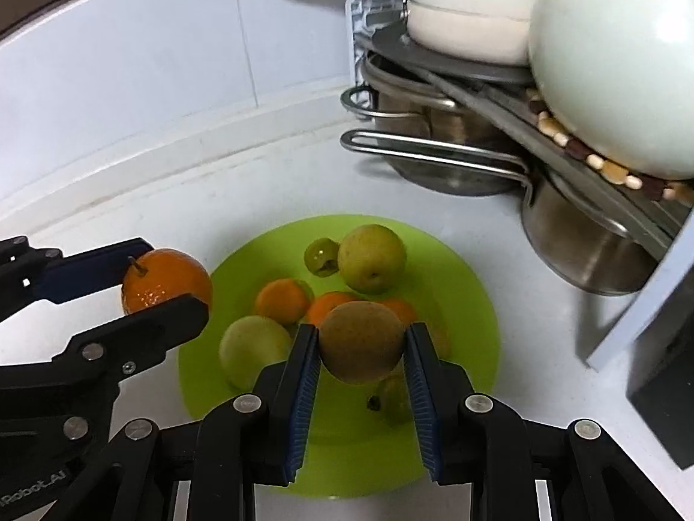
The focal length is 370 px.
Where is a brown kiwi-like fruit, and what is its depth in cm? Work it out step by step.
Location: (361, 337)
Endpoints: (319, 342), (402, 342)
Apparent size = 402 − 319 = 83 px
Real size ≈ 2.6 cm
Distance from the camera = focal length × real size / apparent size = 370 × 2.6 / 83 = 11.6 cm
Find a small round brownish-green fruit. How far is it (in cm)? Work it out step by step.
Location: (321, 252)
Endpoints: (321, 237), (321, 277)
Apparent size = 277 − 237 = 40 px
Real size ≈ 3.0 cm
Distance from the camera = focal length × real size / apparent size = 370 × 3.0 / 40 = 27.8 cm
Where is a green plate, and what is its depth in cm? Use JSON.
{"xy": [357, 453], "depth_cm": 18.7}
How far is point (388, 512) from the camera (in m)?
0.17
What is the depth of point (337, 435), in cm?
20.1
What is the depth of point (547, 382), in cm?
22.0
